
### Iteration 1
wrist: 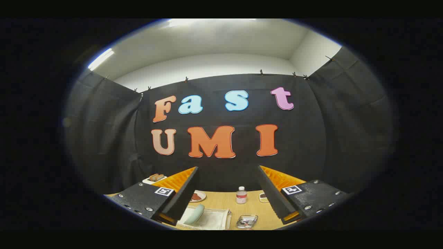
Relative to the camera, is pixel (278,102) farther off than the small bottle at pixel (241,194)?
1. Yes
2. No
1
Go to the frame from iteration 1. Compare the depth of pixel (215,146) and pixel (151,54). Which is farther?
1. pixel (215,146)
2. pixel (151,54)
2

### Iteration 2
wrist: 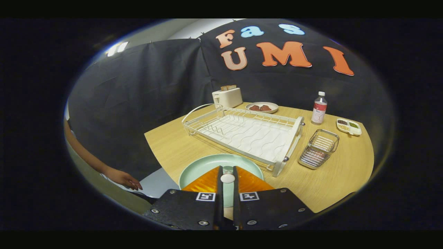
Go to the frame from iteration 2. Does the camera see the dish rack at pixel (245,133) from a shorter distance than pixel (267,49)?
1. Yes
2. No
1
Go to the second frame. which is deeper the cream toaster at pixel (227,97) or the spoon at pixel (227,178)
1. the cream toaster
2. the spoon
1
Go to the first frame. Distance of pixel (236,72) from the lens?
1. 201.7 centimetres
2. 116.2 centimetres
2
